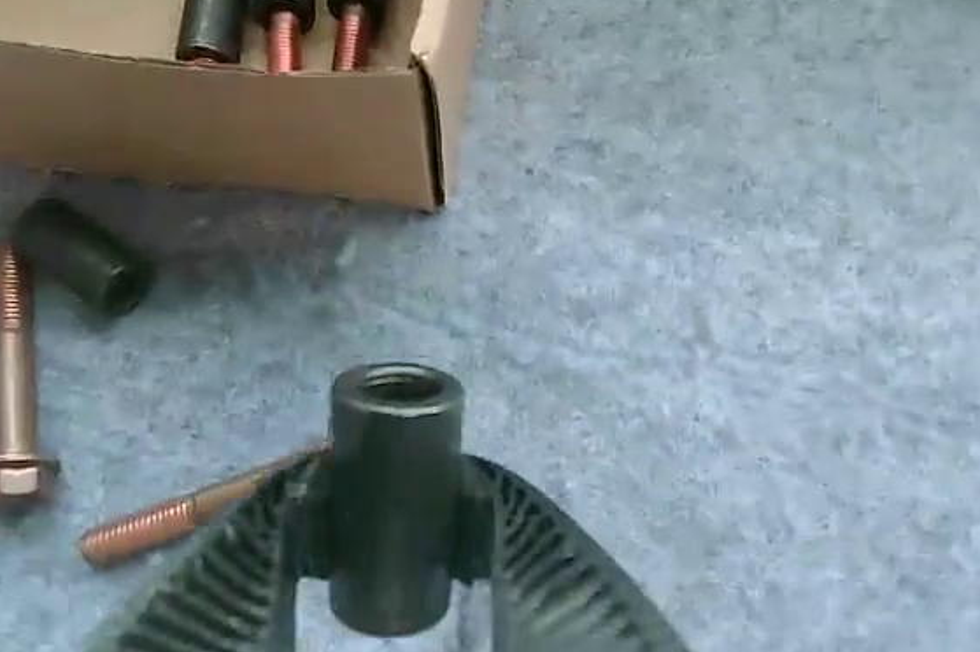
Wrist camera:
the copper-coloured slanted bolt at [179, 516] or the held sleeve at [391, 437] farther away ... copper-coloured slanted bolt
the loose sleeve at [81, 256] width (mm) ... 19
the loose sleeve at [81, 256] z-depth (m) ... 0.21
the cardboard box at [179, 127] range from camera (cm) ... 19
